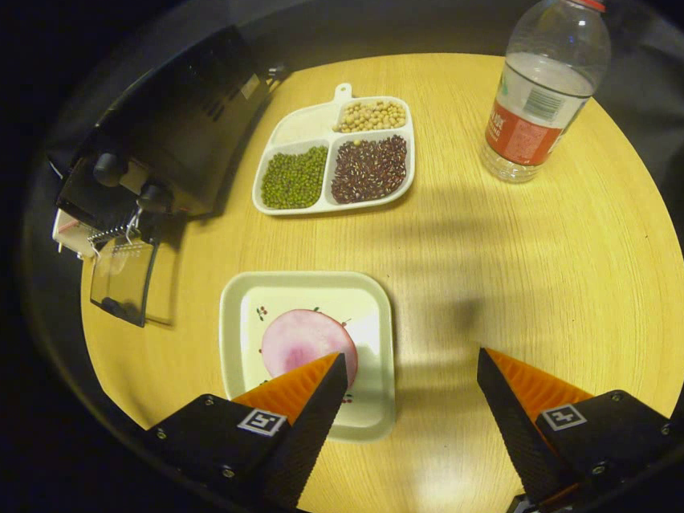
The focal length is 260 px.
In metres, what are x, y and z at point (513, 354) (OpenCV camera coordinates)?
(0.121, 0.086, 0.145)

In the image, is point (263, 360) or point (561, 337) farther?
point (263, 360)

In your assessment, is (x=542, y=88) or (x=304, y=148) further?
(x=304, y=148)

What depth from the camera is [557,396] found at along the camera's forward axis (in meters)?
0.06

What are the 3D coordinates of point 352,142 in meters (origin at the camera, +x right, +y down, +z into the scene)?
(0.005, -0.124, 0.226)

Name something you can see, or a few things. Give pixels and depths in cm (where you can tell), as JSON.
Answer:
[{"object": "round pink slice", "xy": [297, 335], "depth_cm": 18.9}, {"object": "pale square plate", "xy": [237, 309], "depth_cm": 21.9}, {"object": "water bottle", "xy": [542, 92]}, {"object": "oven", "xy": [164, 140]}, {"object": "wooden table", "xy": [534, 277], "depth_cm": 15.5}]

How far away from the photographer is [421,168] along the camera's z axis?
0.694 ft

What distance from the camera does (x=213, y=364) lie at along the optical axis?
221 millimetres

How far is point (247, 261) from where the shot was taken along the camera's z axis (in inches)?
9.35

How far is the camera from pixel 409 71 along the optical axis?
10.56 inches

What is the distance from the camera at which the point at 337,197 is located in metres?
0.21

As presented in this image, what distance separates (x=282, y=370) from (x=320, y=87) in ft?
1.31

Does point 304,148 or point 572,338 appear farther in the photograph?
point 304,148

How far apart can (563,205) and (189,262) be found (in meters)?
0.40

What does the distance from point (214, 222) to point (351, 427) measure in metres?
0.27

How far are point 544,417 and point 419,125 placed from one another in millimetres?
286

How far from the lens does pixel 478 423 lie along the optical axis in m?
0.14

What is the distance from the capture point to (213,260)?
254 millimetres
